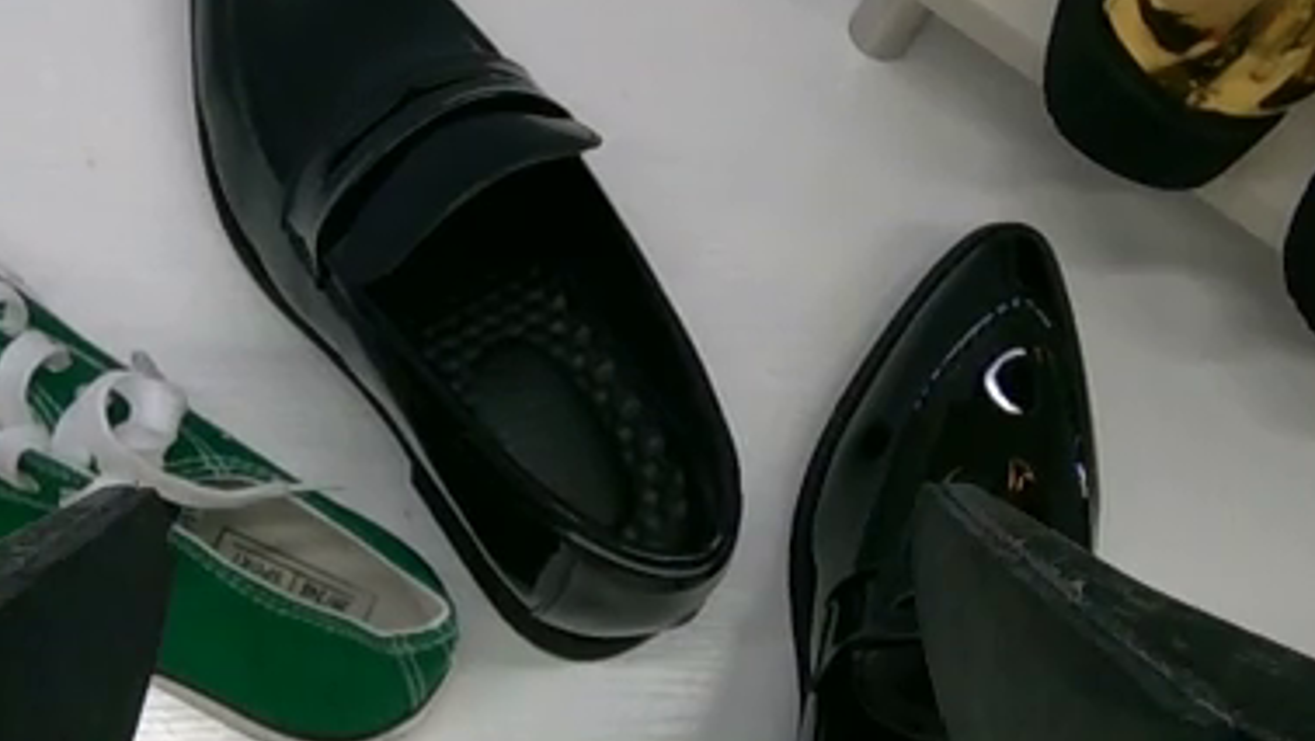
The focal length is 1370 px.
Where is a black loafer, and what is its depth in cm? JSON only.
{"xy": [408, 193], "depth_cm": 37.4}
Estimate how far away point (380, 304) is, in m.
0.398
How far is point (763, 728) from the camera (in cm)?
42.6
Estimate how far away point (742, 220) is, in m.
0.481
